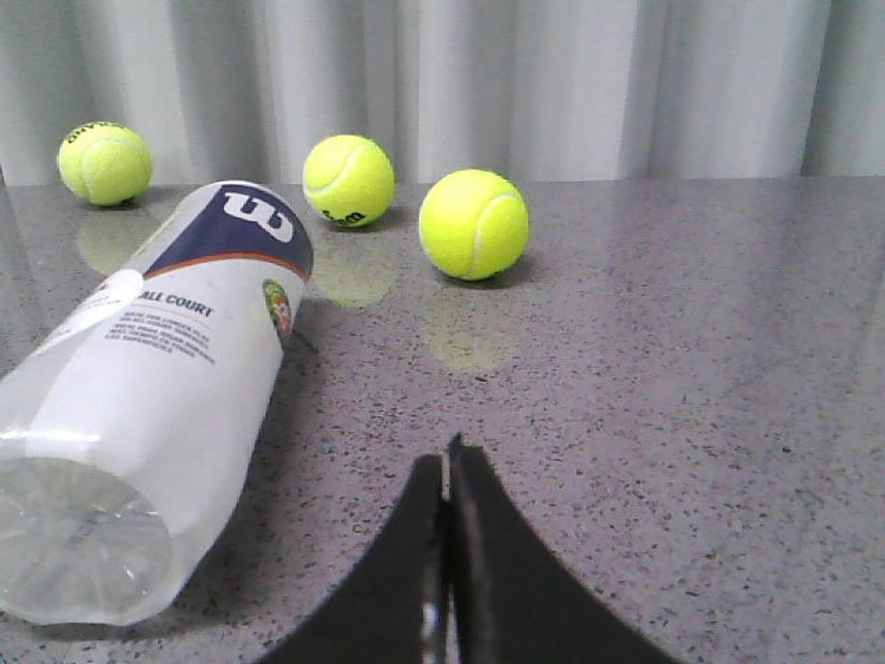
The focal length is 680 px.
**How big is the gap between the gripper tips and the ball at (349, 172)?**
39.3 centimeters

